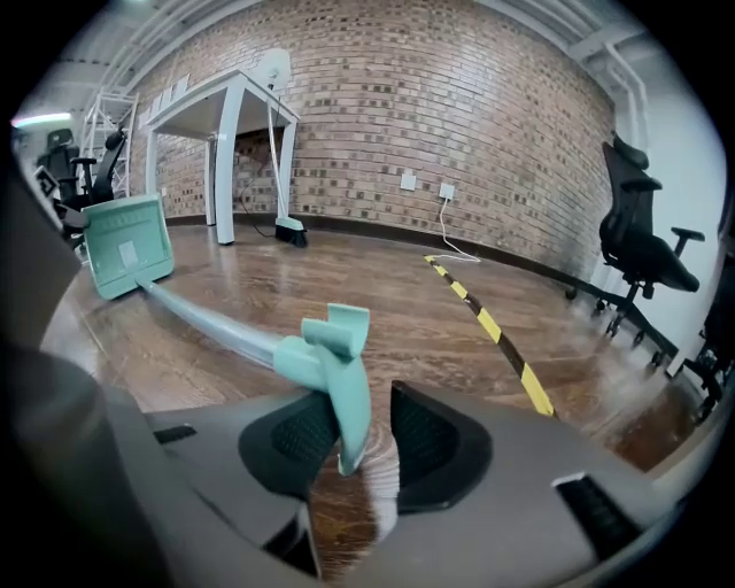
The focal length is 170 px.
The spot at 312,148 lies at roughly 34 inches from the camera.
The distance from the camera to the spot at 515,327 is 12 inches.
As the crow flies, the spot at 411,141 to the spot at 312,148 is 24 inches.
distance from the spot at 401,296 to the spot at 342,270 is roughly 8 inches
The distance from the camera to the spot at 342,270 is 19 inches.
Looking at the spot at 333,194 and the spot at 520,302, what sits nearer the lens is the spot at 520,302.
